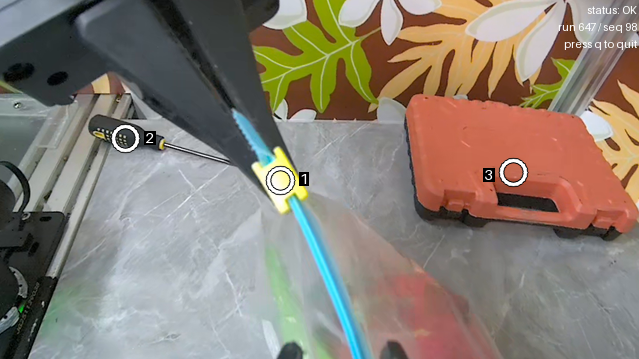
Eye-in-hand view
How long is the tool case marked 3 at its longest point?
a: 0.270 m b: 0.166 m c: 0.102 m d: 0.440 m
a
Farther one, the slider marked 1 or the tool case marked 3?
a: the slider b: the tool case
b
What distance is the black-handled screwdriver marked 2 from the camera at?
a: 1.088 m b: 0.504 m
b
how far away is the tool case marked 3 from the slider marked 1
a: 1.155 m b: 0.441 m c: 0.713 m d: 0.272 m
b
